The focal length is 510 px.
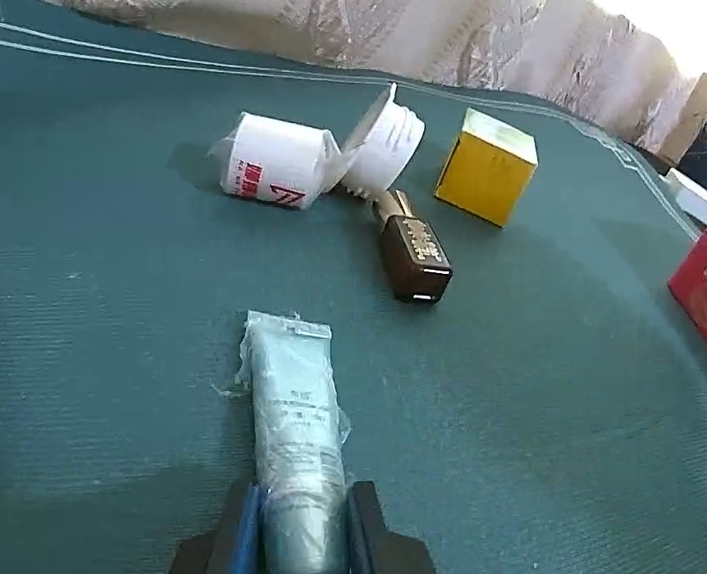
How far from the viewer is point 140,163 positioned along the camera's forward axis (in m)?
0.233

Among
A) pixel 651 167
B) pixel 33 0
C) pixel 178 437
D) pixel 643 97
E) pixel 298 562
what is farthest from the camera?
pixel 643 97

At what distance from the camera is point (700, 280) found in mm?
280

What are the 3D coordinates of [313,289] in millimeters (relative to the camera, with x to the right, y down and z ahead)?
(-15, 1, 196)

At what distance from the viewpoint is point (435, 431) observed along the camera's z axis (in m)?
0.160

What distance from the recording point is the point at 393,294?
20.7cm

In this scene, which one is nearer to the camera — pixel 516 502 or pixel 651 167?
pixel 516 502

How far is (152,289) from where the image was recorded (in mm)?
173

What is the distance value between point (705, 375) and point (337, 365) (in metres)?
0.228

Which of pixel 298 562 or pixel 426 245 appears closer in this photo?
pixel 298 562

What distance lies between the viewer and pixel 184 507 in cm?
11.8

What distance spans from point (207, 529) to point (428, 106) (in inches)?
14.97

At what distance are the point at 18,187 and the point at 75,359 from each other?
4.52 inches

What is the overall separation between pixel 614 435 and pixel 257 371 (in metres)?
0.147

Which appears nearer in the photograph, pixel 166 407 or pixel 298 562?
pixel 298 562

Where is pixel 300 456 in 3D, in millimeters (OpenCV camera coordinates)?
(-13, 41, 118)

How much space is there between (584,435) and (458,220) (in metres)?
0.135

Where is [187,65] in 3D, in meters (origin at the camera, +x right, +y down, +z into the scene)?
(-0.123, -0.178, 0.352)

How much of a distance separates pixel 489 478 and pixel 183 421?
99 millimetres

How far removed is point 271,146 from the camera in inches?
8.22

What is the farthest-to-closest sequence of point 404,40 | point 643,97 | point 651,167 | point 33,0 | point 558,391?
point 643,97, point 651,167, point 404,40, point 33,0, point 558,391

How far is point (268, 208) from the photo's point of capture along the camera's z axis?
9.01 inches

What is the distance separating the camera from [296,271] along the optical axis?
0.660 feet
